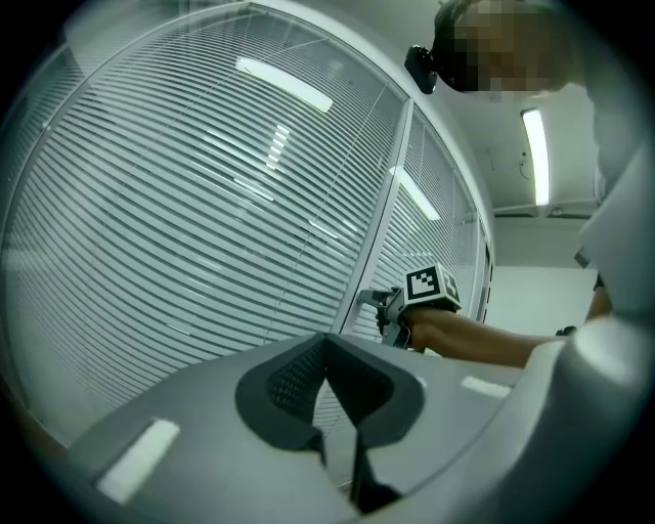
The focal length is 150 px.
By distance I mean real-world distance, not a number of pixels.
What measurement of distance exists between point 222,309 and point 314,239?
0.241m

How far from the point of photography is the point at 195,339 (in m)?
0.223

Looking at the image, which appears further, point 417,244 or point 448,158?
point 448,158

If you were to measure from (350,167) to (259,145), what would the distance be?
24.9cm

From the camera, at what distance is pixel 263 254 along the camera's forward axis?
11.69 inches

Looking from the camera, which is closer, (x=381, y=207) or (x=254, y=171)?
(x=254, y=171)

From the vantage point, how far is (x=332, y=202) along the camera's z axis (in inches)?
14.70

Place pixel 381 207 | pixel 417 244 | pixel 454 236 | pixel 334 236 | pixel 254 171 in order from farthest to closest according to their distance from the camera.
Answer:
pixel 454 236
pixel 417 244
pixel 381 207
pixel 334 236
pixel 254 171

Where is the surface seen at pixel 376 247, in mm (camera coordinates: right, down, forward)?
(130, -39, 406)

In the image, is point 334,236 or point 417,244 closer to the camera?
point 334,236

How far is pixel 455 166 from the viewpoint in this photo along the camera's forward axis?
85.3cm

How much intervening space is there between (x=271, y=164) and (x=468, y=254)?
129.6 cm

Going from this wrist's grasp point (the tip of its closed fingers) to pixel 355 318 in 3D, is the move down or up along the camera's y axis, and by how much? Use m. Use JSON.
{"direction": "down", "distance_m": 0.090}

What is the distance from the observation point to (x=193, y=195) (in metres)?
0.226

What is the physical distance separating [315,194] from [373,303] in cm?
28.4

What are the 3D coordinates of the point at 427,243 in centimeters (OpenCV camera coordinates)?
(42.5, -8.0, 59.5)

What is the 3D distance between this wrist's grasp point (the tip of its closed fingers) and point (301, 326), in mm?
253

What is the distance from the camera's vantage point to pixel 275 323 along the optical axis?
0.304 meters

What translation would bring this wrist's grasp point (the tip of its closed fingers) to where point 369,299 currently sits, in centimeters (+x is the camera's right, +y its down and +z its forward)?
(8.7, 3.3, 22.8)

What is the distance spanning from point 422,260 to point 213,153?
0.738 meters

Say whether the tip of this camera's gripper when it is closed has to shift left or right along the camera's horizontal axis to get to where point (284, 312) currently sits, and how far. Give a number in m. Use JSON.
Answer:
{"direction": "left", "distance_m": 0.102}

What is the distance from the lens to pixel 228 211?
0.261 metres

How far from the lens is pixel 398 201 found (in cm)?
50.4

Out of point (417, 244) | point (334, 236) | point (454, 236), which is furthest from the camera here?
point (454, 236)

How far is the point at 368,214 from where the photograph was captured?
43.4cm

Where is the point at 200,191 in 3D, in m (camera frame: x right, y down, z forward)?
(-0.244, -0.133, 0.231)

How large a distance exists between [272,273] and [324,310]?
154mm
